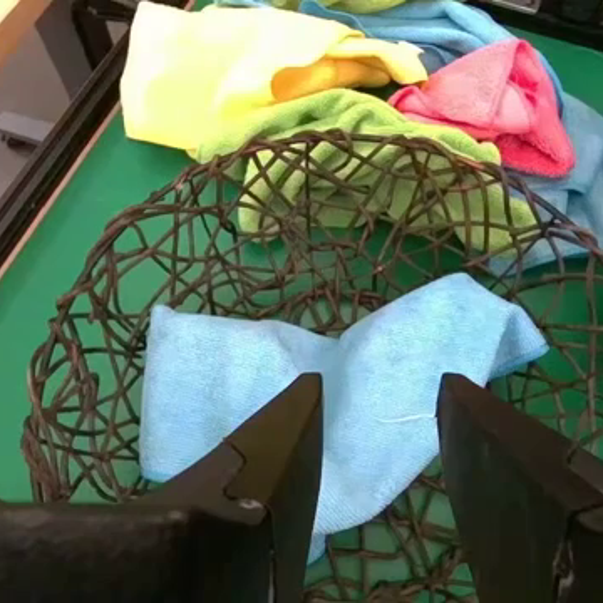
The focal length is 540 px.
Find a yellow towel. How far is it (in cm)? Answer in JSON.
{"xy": [220, 61], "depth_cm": 38.9}
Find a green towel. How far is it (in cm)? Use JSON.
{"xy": [339, 108], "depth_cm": 37.1}
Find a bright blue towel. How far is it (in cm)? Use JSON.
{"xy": [223, 362], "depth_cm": 29.9}
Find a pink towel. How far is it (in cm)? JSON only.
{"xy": [484, 94], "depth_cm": 38.5}
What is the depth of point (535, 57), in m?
0.41
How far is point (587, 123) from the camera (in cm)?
43.2
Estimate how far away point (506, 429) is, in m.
0.08
